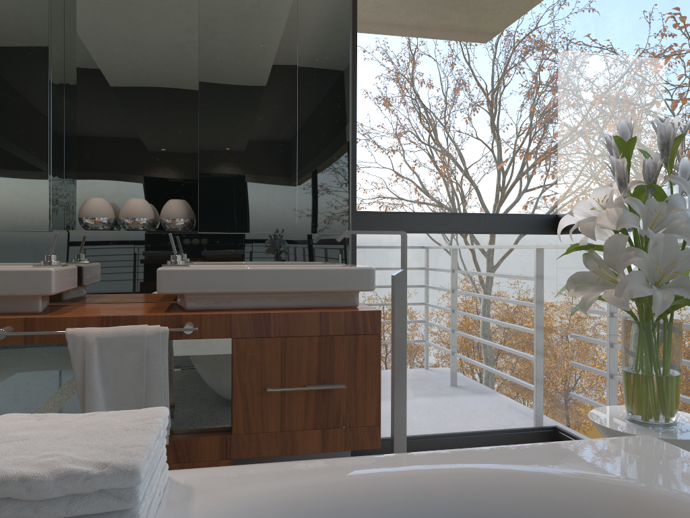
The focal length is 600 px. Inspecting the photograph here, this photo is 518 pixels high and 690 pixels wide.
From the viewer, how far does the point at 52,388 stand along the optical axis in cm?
189

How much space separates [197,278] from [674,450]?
4.71 ft

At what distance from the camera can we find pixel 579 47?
511 cm

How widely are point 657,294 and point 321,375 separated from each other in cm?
108

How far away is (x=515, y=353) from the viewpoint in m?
7.72

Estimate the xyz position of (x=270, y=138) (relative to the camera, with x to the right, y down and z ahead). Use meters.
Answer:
(-0.30, -0.46, 2.43)

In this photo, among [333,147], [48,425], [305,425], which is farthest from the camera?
[333,147]

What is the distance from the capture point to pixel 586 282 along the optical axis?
4.97ft

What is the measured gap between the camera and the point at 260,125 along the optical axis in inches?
95.4

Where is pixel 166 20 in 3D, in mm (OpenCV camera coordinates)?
(-768, -997, 2565)

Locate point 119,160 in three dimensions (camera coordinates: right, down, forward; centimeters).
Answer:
(-95, -39, 253)

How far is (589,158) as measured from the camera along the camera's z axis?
590 inches

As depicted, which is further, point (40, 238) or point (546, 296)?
point (546, 296)

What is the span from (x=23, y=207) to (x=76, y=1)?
3.00 ft

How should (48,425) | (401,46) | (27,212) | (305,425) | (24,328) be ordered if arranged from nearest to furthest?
(48,425), (24,328), (305,425), (27,212), (401,46)

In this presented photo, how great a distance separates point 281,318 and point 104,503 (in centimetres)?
123

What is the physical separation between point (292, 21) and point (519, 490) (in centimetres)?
201

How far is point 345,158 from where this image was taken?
8.26 ft

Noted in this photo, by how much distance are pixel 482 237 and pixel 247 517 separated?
4502 mm

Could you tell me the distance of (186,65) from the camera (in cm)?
259

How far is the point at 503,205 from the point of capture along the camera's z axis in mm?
5315

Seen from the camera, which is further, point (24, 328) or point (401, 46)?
point (401, 46)

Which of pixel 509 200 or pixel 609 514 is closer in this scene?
pixel 609 514
